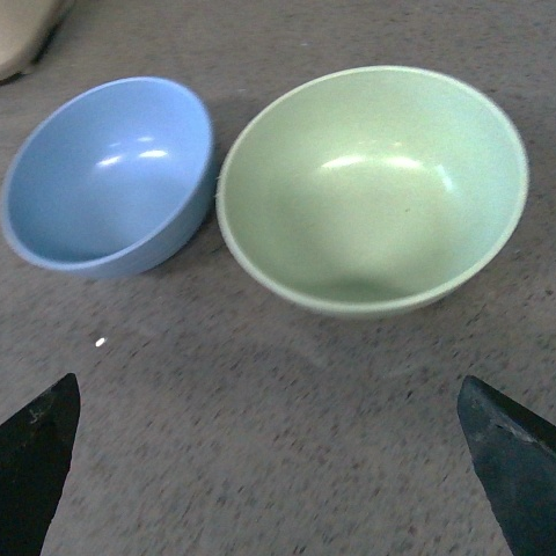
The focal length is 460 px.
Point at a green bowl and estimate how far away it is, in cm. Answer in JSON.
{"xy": [373, 188], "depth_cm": 26.4}
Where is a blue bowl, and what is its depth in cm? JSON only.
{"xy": [108, 191], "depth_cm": 31.6}
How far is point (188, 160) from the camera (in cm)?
29.9
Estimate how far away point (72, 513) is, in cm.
24.3
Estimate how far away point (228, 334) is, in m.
0.258
